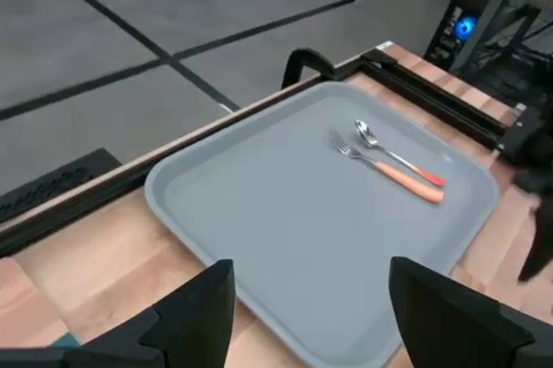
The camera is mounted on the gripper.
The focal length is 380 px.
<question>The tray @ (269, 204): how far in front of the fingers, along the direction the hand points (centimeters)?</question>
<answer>38.6 cm or so.</answer>
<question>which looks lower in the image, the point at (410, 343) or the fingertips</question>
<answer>In the image, the point at (410, 343) appears lower than the fingertips.</answer>
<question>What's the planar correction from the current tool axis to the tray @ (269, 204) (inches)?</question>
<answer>The in-plane displacement from the gripper axis to the tray @ (269, 204) amounts to 0.9 in to the left and 4.4 in down.</answer>
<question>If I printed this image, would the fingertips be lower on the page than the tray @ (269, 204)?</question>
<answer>Yes.</answer>
